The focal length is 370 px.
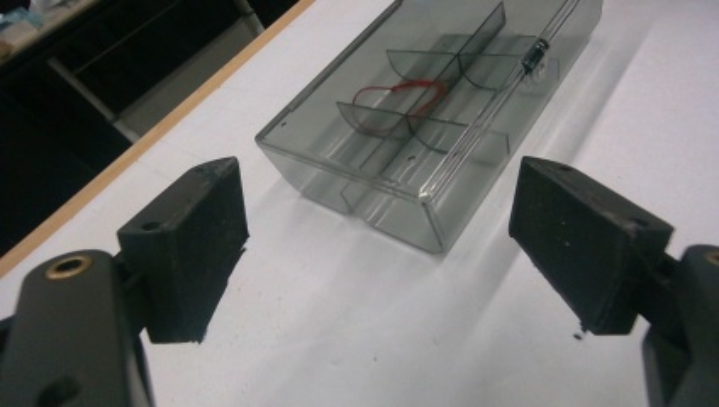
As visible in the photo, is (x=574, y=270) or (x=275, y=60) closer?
(x=574, y=270)

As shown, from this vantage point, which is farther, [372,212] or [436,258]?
[372,212]

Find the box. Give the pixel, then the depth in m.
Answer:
(433, 109), 0.231 m

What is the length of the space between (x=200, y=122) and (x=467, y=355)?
0.341 m

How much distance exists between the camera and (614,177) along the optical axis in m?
0.168

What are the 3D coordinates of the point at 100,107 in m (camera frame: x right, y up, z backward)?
(-0.976, 0.365, -1.375)

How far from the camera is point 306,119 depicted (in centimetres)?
23.4

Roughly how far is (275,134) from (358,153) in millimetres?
57

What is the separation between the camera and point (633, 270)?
0.214ft

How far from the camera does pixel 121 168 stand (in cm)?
42.5

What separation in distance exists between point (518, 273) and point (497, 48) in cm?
17.4

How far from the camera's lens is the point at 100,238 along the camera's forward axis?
12.05 inches

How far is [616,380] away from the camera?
122mm

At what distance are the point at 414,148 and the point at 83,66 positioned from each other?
1566 millimetres

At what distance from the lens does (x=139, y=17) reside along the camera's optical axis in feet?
4.588

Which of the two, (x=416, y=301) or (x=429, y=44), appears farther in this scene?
(x=429, y=44)

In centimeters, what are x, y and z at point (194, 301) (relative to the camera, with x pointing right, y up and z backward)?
(-3.6, -2.1, -7.8)

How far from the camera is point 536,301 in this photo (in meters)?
0.147
